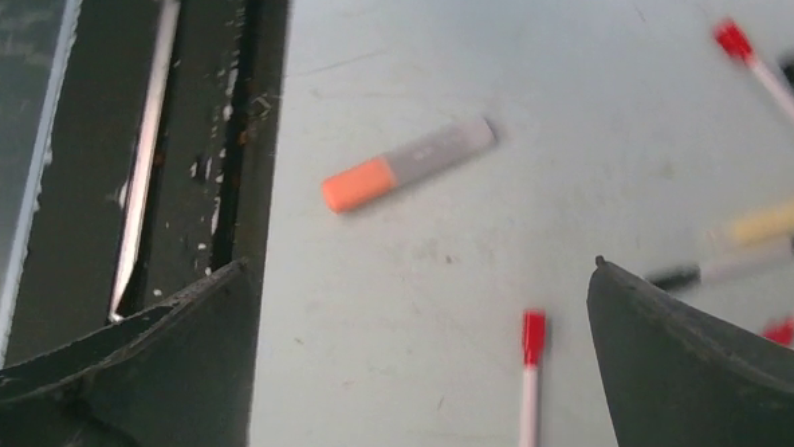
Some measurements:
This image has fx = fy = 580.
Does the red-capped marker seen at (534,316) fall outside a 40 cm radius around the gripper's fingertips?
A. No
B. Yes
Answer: A.
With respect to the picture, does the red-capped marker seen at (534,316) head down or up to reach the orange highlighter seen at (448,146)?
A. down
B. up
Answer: B.
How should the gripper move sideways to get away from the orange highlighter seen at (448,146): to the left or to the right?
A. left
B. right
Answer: A.
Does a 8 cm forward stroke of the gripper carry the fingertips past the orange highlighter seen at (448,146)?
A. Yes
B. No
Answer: B.
